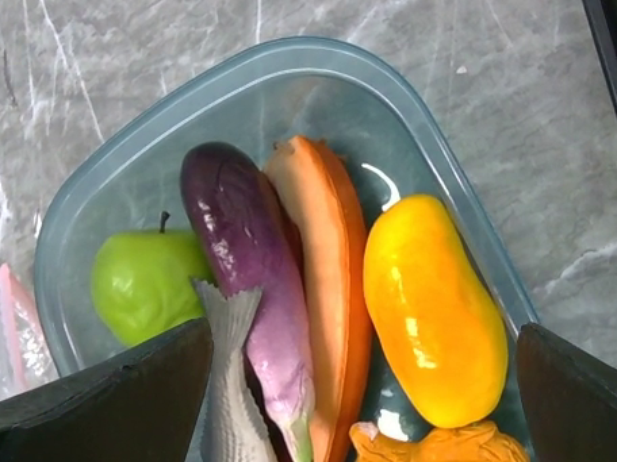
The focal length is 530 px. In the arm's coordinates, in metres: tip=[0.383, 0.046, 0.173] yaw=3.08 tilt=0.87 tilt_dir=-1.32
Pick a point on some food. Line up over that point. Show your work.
Food: at (429, 304)
Spot straight below the gripper: (450, 293)
Error right in the picture ≈ -0.010 m
Error up in the picture ≈ -0.006 m
Picture right, in the arm's axes = (cos(yaw), sin(yaw)) = (cos(3.08), sin(3.08)) = (-0.998, 0.062)
Picture up, in the arm's axes = (-sin(yaw), cos(yaw)) = (-0.062, -0.998)
Move = error right · picture right + error up · picture up = -0.010 · (-0.998, 0.062) + (-0.006) · (-0.062, -0.998) = (0.010, 0.005) m
Goal = tip + move = (0.383, 0.046) + (0.010, 0.005) = (0.393, 0.051) m
Distance to move = √(0.010² + 0.005²) = 0.011 m
Lined up before moving (within 0.02 m)? 0.011 < 0.02, so yes
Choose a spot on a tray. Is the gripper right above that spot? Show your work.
Tray: at (341, 47)
Spot straight below the gripper: (450, 293)
Error right in the picture ≈ -0.041 m
Error up in the picture ≈ 0.109 m
Picture right, in the arm's axes = (cos(yaw), sin(yaw)) = (cos(3.08), sin(3.08)) = (-0.998, 0.062)
Picture up, in the arm's axes = (-sin(yaw), cos(yaw)) = (-0.062, -0.998)
Move = error right · picture right + error up · picture up = -0.041 · (-0.998, 0.062) + 0.109 · (-0.062, -0.998) = (0.034, -0.111) m
Goal = tip + move = (0.383, 0.046) + (0.034, -0.111) = (0.417, -0.065) m
Distance to move = √(0.034² + (-0.111)²) = 0.116 m
Lined up (within 0.02 m)? 0.116 ≥ 0.02, so no
